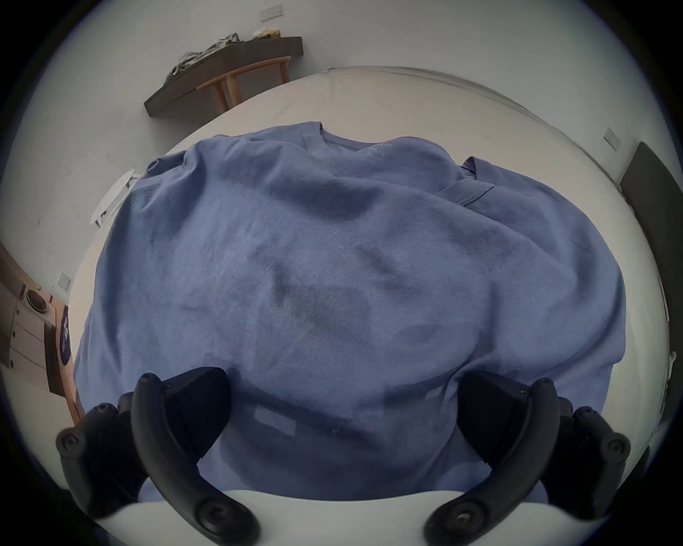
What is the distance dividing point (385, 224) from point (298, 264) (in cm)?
4.5

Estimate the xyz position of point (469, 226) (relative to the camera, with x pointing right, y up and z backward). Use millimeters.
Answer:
(64, 24, -88)

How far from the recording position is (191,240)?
11.0 cm

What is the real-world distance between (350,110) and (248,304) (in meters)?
0.290

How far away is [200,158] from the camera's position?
0.124m

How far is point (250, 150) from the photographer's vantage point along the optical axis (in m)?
0.111

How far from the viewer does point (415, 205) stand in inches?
3.65

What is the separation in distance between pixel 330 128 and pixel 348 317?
8.43 inches

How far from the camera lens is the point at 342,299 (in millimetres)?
86

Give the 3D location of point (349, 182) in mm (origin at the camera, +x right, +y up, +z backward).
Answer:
(4, 47, -98)

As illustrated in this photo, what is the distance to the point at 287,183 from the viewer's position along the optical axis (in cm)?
10.4

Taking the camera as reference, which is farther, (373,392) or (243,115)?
(243,115)

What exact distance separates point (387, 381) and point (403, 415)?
0.062 ft

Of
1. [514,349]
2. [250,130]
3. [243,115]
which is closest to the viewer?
[514,349]

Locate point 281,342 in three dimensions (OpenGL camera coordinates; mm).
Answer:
(-26, -29, -81)

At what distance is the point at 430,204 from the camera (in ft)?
0.301

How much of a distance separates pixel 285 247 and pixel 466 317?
0.313 ft

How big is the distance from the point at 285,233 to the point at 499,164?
230mm

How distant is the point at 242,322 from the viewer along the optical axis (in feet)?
0.286

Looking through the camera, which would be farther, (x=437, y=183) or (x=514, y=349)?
(x=437, y=183)

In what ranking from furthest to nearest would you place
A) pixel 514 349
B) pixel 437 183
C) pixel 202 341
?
pixel 437 183 → pixel 202 341 → pixel 514 349

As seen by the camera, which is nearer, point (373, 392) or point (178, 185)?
point (373, 392)

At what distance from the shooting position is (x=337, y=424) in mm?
74
